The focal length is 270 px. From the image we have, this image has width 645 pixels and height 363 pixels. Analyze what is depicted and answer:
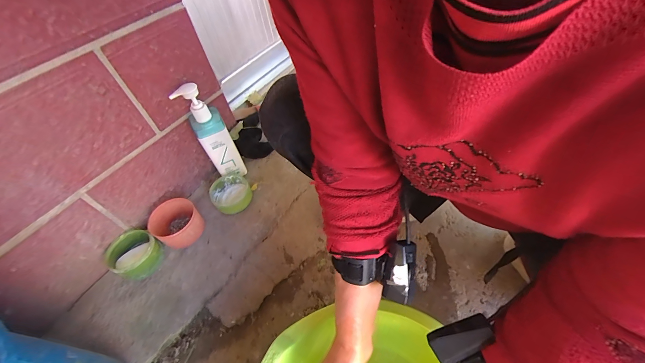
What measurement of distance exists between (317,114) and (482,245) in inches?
21.54

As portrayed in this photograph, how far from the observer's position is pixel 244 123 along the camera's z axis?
817 millimetres

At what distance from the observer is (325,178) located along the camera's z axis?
0.33 m

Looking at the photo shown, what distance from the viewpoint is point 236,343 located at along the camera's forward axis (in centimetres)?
55.5

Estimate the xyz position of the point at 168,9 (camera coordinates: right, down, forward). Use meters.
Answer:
(-0.321, -0.359, 0.570)

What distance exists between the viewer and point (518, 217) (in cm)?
22.0

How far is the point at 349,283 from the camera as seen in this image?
0.34 meters

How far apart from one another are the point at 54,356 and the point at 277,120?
45.6 centimetres

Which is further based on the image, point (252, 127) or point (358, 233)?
point (252, 127)

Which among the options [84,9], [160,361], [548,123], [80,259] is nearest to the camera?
[548,123]

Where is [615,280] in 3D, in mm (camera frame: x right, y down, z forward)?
(199, 67, 186)

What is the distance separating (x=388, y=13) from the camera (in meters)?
0.15

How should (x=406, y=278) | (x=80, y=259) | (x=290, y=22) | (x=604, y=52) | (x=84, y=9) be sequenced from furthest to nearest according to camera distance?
(x=80, y=259)
(x=84, y=9)
(x=406, y=278)
(x=290, y=22)
(x=604, y=52)

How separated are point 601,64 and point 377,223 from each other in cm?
23.8

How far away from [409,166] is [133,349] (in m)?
0.66

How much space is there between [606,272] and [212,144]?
2.263 feet

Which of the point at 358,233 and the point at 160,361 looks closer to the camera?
the point at 358,233

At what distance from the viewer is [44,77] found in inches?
17.50

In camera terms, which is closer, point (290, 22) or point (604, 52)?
point (604, 52)

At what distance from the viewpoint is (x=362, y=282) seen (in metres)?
0.33

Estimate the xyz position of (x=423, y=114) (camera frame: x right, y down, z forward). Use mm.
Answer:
(64, -43, 173)

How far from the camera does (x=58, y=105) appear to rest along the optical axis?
0.48m

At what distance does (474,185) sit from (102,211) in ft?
2.37
